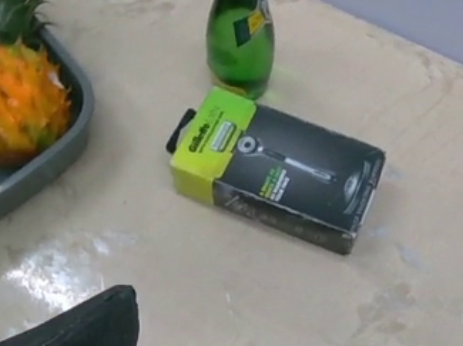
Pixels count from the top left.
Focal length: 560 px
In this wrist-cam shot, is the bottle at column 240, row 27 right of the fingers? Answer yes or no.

no

